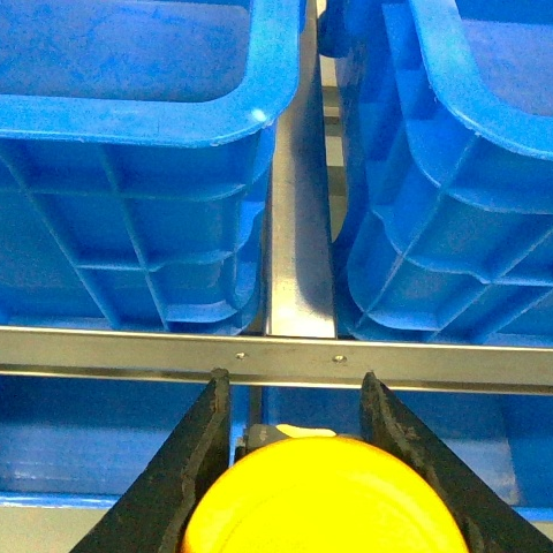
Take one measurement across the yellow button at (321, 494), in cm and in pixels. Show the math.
True size ~ 3.2 cm
Endpoints: (206, 494), (436, 494)
Size in the image = 436 - 206 = 230 px
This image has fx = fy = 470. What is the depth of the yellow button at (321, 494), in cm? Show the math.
Distance = focal length * true size / size in the image = 470 * 3.2 / 230 = 6.5 cm
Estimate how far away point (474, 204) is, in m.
0.141
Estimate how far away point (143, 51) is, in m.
0.372
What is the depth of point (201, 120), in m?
0.118
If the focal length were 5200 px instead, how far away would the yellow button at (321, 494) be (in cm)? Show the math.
Distance = focal length * true size / size in the image = 5200 * 3.2 / 230 = 72.3 cm
